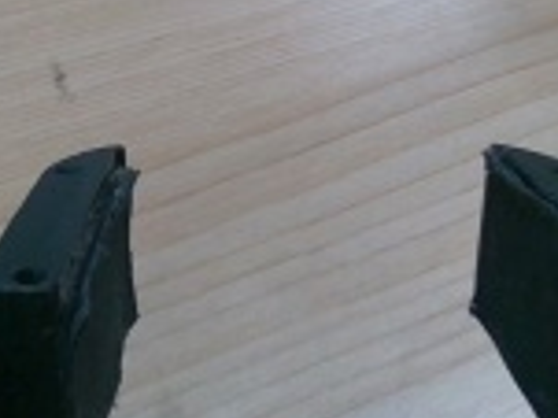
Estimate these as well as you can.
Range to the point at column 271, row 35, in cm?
about 22.6 centimeters
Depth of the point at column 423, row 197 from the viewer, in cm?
about 19.3 centimeters
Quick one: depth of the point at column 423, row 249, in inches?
about 7.3 inches
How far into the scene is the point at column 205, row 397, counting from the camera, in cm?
about 16.5 centimeters
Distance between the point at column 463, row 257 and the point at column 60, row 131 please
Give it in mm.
about 105 millimeters
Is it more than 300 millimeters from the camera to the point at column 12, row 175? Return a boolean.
false
